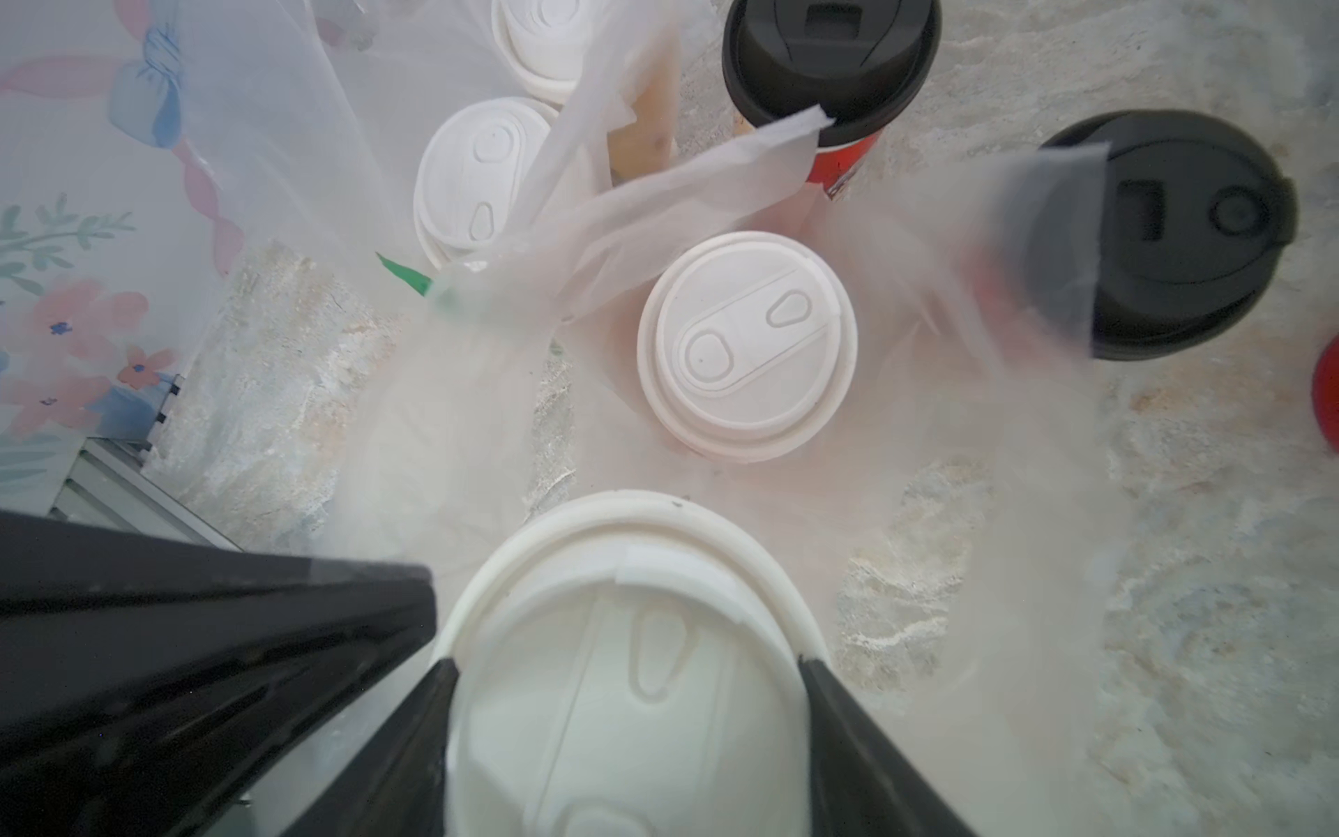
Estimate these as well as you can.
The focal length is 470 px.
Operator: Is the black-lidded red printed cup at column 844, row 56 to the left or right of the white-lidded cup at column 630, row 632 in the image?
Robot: Right.
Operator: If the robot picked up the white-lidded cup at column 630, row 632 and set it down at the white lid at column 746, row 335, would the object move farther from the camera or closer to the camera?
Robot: Farther.
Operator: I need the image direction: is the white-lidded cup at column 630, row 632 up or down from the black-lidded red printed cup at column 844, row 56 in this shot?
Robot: Down.
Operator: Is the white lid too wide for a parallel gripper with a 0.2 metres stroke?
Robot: Nope.
